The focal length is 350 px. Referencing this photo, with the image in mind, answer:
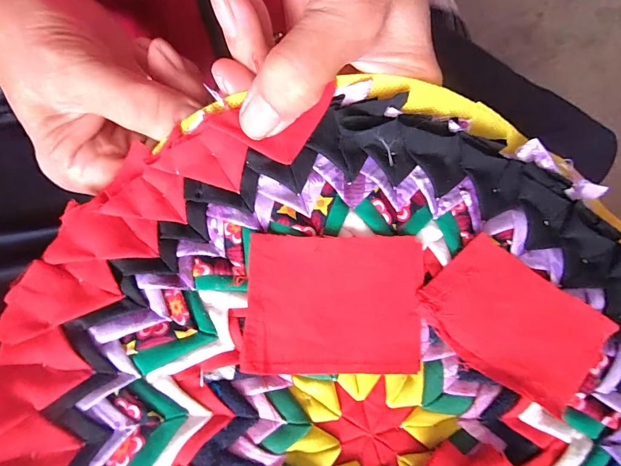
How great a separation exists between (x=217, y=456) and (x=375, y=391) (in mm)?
66

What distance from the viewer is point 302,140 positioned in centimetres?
14.2

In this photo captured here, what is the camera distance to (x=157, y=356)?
0.14m

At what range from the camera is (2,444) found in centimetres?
12.7

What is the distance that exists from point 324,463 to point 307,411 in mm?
19

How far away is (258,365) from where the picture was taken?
0.14 m

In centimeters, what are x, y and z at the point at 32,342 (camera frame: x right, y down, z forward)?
(-10.8, 4.2, 13.8)

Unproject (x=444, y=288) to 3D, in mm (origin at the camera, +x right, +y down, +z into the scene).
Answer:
(56, 23, 146)

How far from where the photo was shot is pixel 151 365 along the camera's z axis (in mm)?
142

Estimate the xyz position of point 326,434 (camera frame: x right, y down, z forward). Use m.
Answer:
(0.006, 0.080, 0.140)

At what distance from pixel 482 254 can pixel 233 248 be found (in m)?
0.11

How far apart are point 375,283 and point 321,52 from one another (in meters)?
0.09

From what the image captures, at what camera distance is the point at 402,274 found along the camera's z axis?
14.7 cm

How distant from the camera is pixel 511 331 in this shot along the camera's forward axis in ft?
0.47

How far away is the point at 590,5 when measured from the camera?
4.144ft

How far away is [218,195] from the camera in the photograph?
0.15 m

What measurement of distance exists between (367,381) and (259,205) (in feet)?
0.28

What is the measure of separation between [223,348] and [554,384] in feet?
0.43
